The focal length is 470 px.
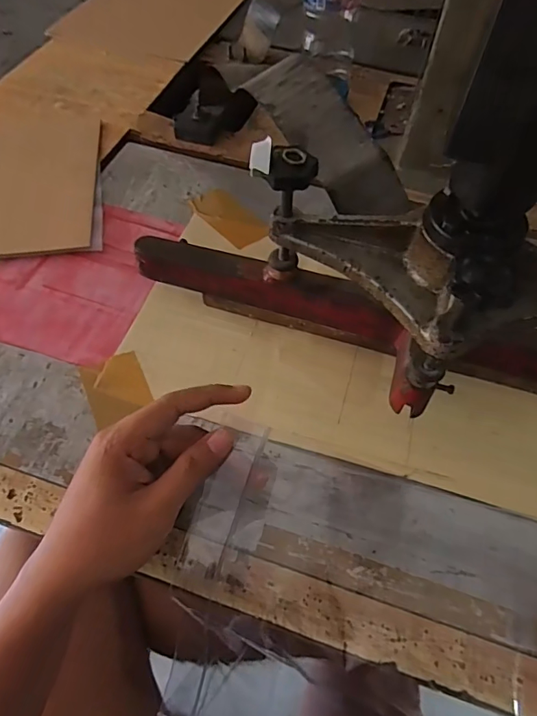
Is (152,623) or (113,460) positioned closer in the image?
(113,460)

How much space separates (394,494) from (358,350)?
0.423 ft

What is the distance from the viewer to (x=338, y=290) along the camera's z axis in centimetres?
37.1

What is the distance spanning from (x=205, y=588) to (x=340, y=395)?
0.176 metres

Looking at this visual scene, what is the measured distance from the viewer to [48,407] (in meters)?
0.375

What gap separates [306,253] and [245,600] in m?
0.237

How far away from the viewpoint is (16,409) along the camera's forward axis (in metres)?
0.374

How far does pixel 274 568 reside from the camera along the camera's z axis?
31.9cm

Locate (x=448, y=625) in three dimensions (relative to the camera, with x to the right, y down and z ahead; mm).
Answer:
(116, 172, 303)

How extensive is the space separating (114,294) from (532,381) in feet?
1.221

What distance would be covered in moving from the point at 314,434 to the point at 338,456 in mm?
25

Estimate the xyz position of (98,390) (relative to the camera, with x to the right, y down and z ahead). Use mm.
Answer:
(-139, 27, 386)

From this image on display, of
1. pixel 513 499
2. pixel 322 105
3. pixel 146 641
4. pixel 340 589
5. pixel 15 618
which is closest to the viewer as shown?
pixel 15 618

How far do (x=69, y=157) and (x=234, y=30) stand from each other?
37.6 cm

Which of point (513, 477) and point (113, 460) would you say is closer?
point (113, 460)

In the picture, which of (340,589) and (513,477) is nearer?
(340,589)

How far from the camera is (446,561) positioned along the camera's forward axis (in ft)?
1.060

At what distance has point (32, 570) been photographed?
0.897 ft

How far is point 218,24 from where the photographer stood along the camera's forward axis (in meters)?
0.740

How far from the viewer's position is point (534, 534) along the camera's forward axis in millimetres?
334

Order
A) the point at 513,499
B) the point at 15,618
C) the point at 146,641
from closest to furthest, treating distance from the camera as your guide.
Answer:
the point at 15,618 → the point at 513,499 → the point at 146,641

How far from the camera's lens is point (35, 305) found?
1.411 ft

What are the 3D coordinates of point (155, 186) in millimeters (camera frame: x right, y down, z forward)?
(-128, -194, 532)
